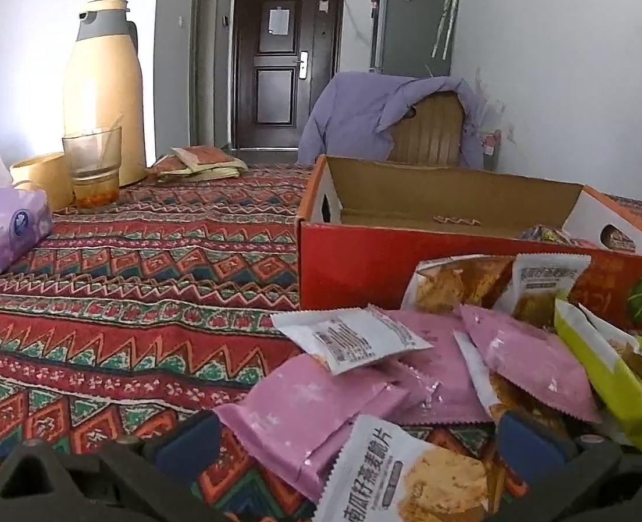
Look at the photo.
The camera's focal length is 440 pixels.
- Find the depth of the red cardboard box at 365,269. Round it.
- 29 cm
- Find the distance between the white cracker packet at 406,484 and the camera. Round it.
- 16 cm
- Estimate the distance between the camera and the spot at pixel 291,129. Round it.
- 473 cm
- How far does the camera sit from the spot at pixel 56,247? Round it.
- 43 cm
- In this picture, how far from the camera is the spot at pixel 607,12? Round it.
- 104 cm
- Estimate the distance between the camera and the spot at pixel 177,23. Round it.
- 276 cm
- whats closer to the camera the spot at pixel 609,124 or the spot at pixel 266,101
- the spot at pixel 609,124
